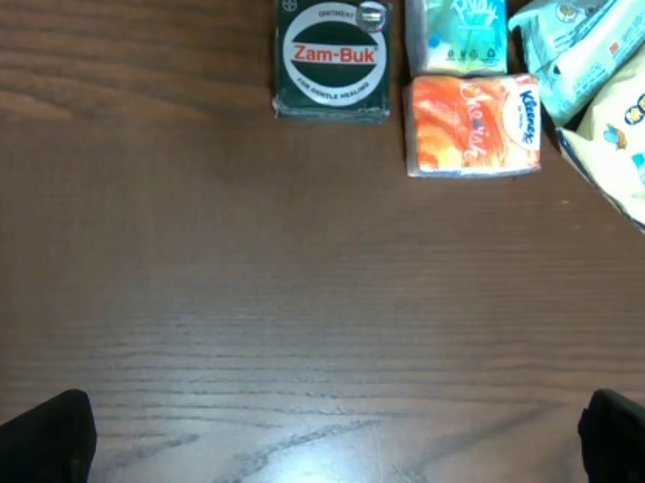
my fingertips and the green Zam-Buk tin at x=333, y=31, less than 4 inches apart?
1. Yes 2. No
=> 2
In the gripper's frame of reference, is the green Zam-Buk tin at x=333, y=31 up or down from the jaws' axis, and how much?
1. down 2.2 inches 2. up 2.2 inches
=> 2
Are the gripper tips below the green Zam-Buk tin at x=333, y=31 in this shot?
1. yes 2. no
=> 1
